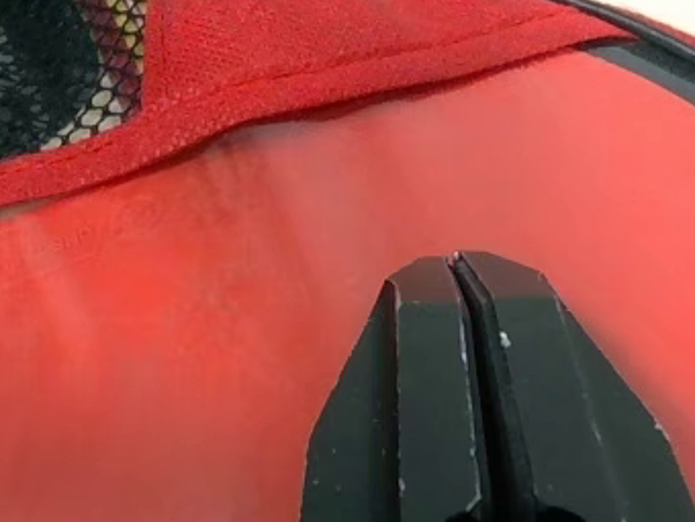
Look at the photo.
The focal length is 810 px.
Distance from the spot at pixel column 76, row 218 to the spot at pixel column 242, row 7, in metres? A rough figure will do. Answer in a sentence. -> distance from the spot at pixel column 242, row 7 to the spot at pixel column 76, row 218 is roughly 0.04 m
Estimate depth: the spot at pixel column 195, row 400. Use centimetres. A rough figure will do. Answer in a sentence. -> The spot at pixel column 195, row 400 has a depth from the camera of 10 cm.
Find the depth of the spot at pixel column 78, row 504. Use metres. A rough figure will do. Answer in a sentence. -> The z-distance from the camera to the spot at pixel column 78, row 504 is 0.10 m.
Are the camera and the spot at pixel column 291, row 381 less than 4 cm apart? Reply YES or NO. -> NO
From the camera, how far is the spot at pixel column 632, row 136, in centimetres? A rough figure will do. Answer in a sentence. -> The spot at pixel column 632, row 136 sits 12 cm from the camera.
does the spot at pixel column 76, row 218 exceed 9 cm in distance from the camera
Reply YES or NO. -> YES
